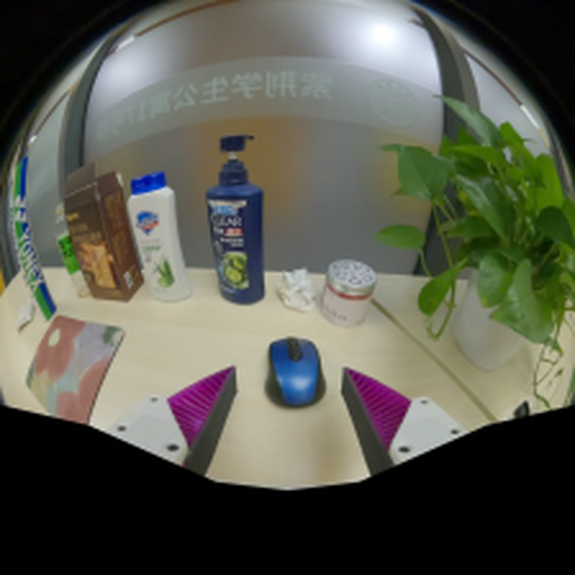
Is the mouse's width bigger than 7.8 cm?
no
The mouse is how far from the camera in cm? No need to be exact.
20 cm
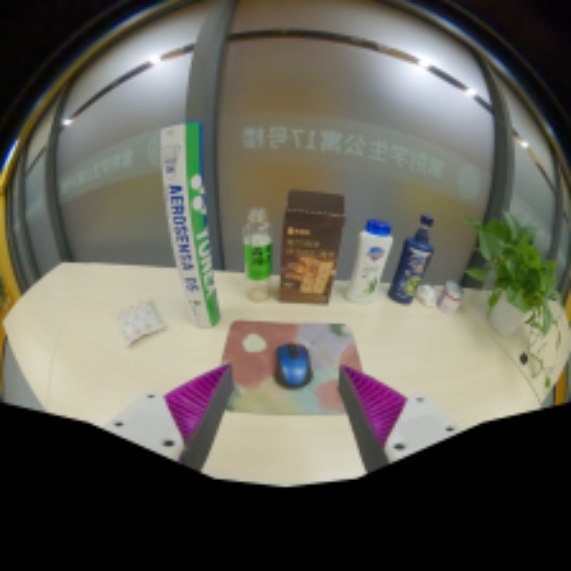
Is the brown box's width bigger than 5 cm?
yes
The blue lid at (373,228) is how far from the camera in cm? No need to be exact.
43 cm
